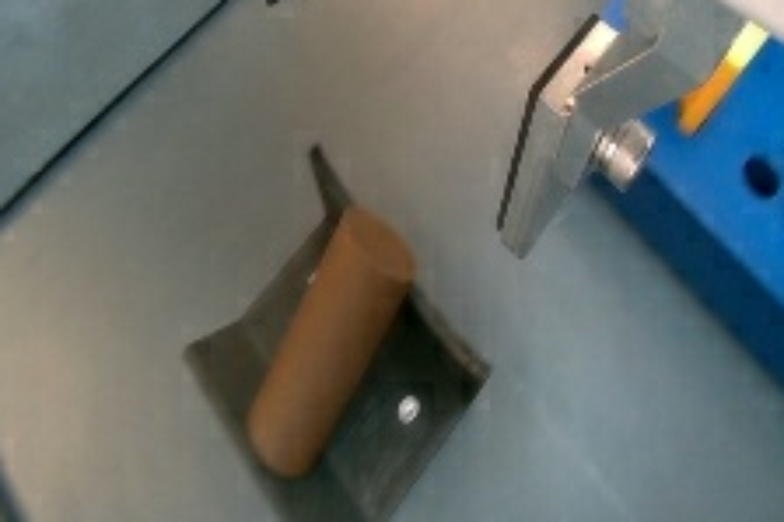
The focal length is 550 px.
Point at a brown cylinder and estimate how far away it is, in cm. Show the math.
Position in the image: (365, 271)
Edge pixels: (292, 327), (364, 363)
Size in the image = sqrt((364 - 292)^2 + (363 - 327)^2) = 80 px
True size: about 3.6 cm
Depth = focal length * true size / size in the image = 550 * 3.6 / 80 = 24.8 cm
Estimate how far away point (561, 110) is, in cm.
11.1
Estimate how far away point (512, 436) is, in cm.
30.3
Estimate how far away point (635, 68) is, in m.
0.099
